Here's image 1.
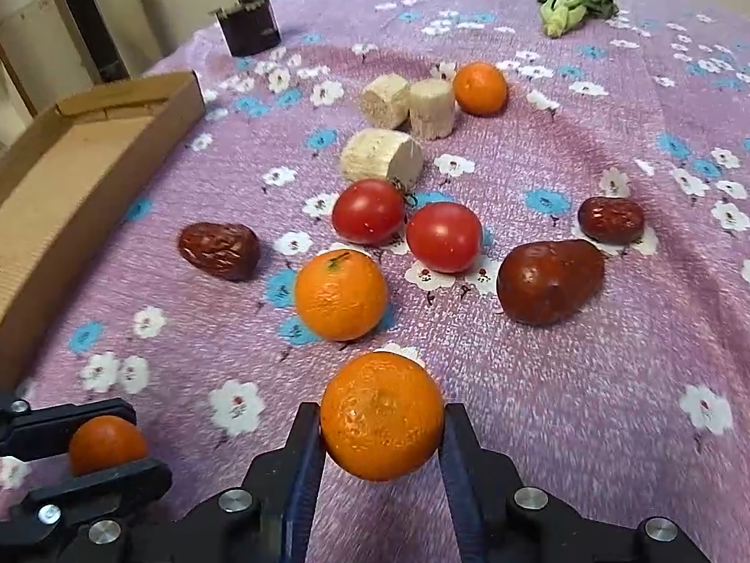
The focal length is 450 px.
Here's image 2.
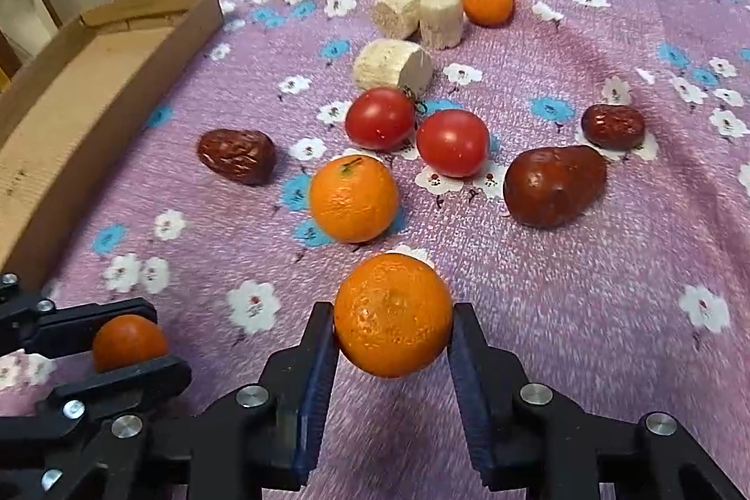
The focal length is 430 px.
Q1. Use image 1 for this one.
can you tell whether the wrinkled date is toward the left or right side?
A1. Left.

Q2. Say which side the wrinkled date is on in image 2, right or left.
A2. Left.

